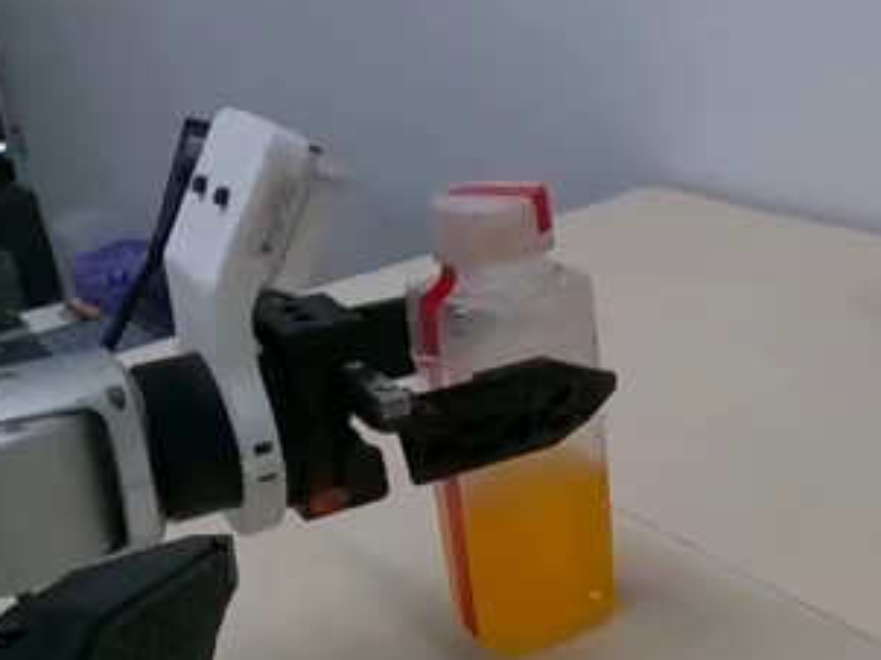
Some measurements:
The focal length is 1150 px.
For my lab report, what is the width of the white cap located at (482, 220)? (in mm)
about 24 millimeters
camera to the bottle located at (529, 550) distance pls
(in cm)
about 39.2 centimeters
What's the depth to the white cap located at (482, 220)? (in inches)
about 13.8 inches
